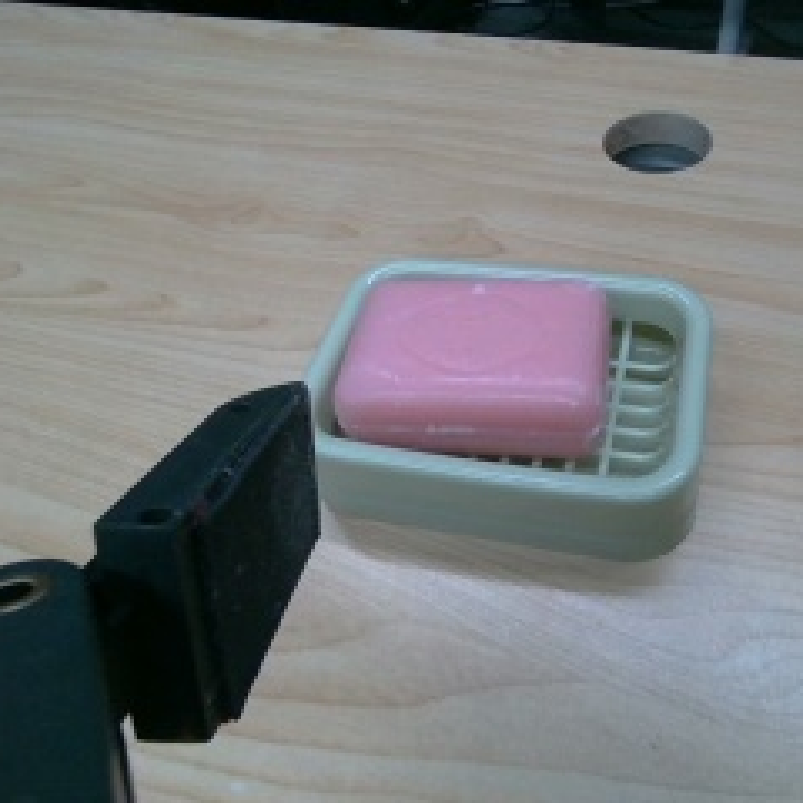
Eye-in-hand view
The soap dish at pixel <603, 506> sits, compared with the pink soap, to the right in the photo.
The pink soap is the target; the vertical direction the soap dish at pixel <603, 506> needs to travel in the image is up.
